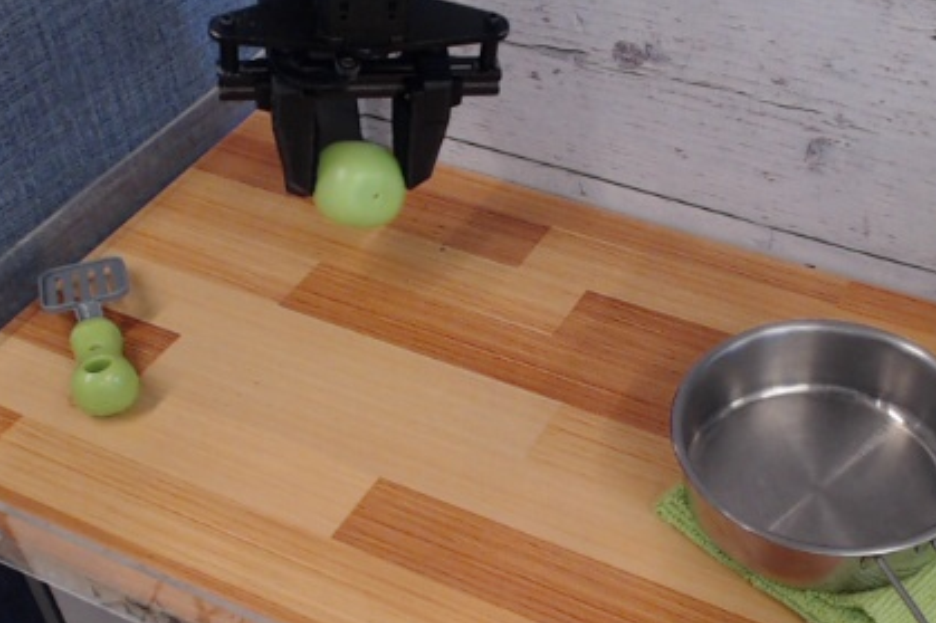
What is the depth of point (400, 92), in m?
0.494
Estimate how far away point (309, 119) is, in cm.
48.2
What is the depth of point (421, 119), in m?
0.494
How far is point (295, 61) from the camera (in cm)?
47.2
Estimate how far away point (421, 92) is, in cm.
48.4
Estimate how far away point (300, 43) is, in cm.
46.1
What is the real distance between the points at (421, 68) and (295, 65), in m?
0.046
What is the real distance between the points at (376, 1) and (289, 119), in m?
0.055
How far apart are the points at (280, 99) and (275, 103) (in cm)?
0.3
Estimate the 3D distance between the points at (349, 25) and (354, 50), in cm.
0.9
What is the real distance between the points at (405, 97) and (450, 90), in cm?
3.0
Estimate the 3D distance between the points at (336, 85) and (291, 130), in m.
0.023
